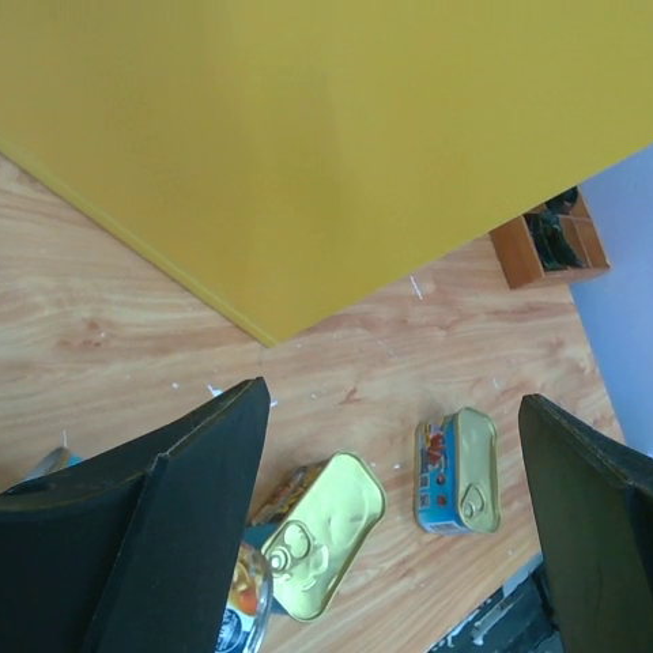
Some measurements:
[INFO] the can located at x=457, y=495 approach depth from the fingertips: 9 cm.
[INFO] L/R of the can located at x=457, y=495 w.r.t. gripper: Right.
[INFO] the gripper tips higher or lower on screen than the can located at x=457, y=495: Higher.
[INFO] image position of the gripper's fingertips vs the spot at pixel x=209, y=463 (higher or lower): Higher.
